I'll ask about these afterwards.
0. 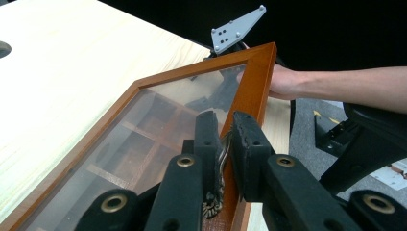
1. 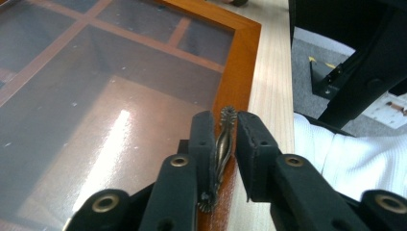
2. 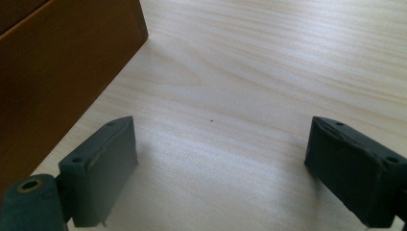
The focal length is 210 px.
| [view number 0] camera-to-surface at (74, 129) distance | 0.288 meters |
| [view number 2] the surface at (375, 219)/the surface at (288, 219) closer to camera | the surface at (375, 219) |
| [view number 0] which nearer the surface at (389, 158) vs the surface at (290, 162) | the surface at (290, 162) |
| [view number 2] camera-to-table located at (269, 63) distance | 0.125 meters |
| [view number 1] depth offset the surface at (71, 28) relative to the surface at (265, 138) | 0.127 meters |
